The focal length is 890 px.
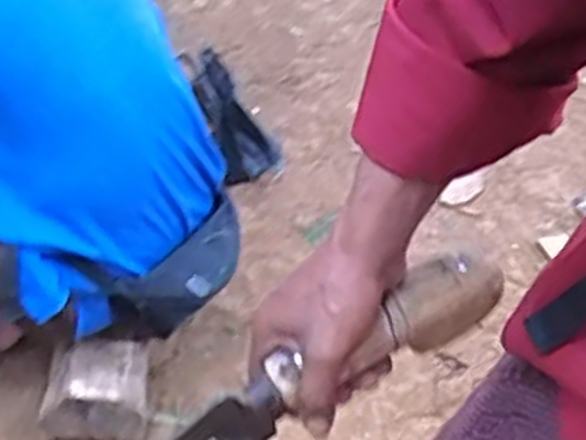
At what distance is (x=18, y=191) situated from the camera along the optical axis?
3.273 feet

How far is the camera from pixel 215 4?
2051 mm

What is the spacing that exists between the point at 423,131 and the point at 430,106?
0.042 feet

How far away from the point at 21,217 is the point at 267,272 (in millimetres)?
527

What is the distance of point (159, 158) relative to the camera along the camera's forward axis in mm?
1103

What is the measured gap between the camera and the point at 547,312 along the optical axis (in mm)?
521

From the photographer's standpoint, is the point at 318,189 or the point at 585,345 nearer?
the point at 585,345

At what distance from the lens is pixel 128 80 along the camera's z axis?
107.8 cm

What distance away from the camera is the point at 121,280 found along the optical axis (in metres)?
1.092

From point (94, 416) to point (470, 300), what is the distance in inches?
29.32

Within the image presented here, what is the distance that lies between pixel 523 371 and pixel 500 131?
0.209 meters

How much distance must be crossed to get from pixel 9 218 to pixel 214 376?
419 millimetres

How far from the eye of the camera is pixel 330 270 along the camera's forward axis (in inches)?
18.89

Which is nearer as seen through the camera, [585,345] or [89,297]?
[585,345]

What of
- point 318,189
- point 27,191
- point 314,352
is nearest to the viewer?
point 314,352

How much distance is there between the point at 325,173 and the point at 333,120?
166 mm

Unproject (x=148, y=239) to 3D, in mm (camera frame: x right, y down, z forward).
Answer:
(-181, 25, 1104)

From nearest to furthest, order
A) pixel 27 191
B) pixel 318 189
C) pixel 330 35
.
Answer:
pixel 27 191, pixel 318 189, pixel 330 35

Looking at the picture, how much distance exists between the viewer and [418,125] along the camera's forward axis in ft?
1.469

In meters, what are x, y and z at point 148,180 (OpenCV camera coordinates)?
(-0.179, -0.048, 1.093)

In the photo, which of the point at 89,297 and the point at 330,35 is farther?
the point at 330,35

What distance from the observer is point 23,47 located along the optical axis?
98.1 cm

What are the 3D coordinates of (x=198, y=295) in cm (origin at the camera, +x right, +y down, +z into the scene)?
(-12.5, 10.1, 116.5)
